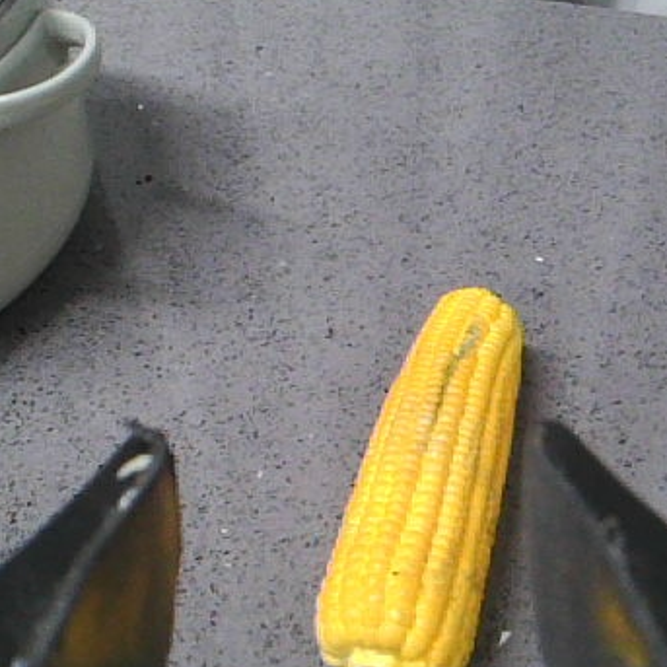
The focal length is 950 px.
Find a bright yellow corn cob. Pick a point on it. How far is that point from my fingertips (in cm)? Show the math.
Where the fingertips would meet: pixel (351, 491), depth ≈ 11.7 cm
Bright yellow corn cob: pixel (409, 562), depth ≈ 28.0 cm
Ahead = object depth - fingertip depth = 28.0 - 11.7 = 16.3 cm
Right of the fingertips ≈ 1.8 cm
Down from the fingertips ≈ 6.5 cm
Straight-line distance = sqrt(ahead^2 + right^2 + down^2) = sqrt(16.3^2 + 1.8^2 + 6.5^2) = 17.6 cm
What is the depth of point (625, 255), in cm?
44.7
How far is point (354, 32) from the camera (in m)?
0.60
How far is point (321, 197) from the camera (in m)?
0.48
